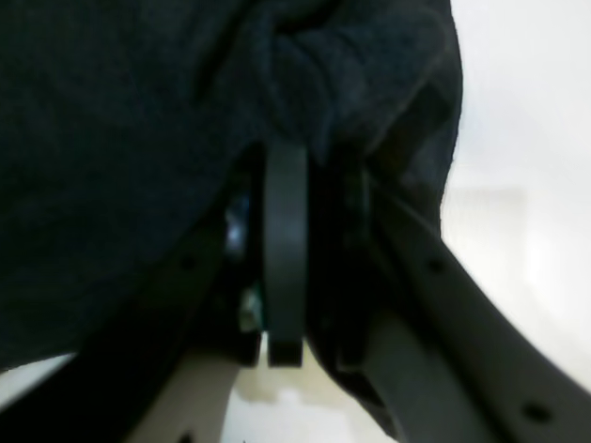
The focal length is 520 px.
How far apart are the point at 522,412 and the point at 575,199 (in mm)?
164

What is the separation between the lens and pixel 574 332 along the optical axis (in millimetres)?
205

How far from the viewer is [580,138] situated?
189mm

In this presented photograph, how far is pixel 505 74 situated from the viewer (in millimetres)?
188

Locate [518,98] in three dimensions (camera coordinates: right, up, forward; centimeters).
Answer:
(8.3, 4.6, 19.0)

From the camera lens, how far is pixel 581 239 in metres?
0.197

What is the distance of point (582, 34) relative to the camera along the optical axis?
0.182 m

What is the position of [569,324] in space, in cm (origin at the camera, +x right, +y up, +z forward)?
(11.1, -4.2, 20.4)

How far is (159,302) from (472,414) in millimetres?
45

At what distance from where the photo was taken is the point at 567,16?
18.1 centimetres

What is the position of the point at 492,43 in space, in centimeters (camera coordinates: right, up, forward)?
(7.2, 6.5, 18.6)

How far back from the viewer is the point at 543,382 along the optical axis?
0.060m

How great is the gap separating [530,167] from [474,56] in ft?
0.155

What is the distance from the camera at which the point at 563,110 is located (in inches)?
7.40

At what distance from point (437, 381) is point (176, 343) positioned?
0.035 meters

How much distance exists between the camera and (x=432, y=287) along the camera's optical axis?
0.078 meters
